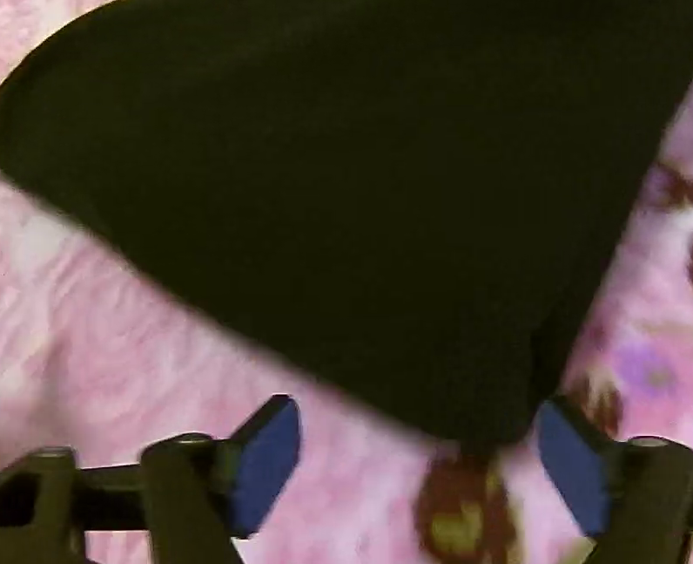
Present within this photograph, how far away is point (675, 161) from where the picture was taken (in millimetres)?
258

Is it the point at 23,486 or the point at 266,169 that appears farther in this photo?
the point at 266,169

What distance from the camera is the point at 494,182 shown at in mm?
244

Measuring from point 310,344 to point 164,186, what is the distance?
0.11 metres

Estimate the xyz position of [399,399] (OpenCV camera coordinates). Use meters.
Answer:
(0.019, 0.043, 0.236)

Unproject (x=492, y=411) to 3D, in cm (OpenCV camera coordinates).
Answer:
(5.1, 4.6, 22.4)

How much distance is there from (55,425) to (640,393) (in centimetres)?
26.4

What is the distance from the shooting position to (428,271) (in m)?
0.24

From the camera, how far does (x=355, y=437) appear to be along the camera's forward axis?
251mm

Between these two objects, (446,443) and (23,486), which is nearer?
(23,486)

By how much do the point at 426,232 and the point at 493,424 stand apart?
0.08 m

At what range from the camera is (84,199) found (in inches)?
12.62

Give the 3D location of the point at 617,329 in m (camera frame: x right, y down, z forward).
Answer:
(0.106, 0.019, 0.239)

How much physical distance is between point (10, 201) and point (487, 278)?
0.964 feet

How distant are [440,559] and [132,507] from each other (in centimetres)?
16.5

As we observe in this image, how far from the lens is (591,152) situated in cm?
23.4

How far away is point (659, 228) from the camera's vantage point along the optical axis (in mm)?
249

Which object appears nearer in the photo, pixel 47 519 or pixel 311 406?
pixel 47 519

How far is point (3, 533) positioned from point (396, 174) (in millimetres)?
216

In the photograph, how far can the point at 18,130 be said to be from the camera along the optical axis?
1.167 feet

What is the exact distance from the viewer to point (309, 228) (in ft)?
0.88
